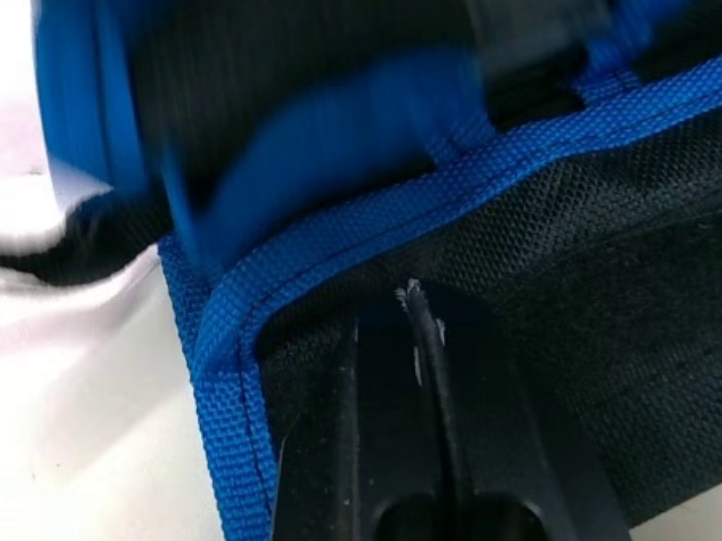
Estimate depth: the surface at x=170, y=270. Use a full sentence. The surface at x=170, y=270 appears at a camera distance of 99 mm.
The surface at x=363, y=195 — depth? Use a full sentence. Seen from the camera, the surface at x=363, y=195 lies at a depth of 99 mm.
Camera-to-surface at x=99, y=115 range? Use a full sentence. Along the camera's viewing axis, the surface at x=99, y=115 is 87 mm out.
